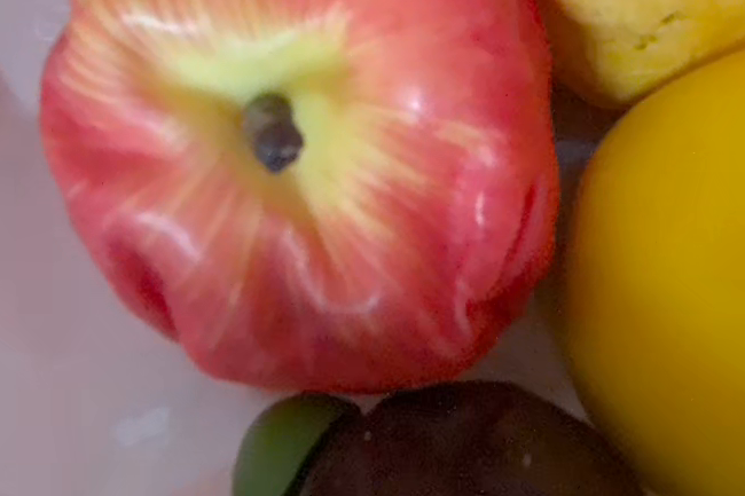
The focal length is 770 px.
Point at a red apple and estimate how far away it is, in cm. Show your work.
Position in the image: (299, 142)
Endpoints: (43, 134), (550, 125)
Span in pixels = √((550 − 43)² + (134 − 125)²) = 507 px
Actual span ≈ 6.0 cm
Distance from the camera = focal length × actual span / span in pixels = 770 × 6.0 / 507 = 9.1 cm
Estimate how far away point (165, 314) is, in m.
0.094
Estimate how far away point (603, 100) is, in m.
0.111
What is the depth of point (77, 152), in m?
0.091
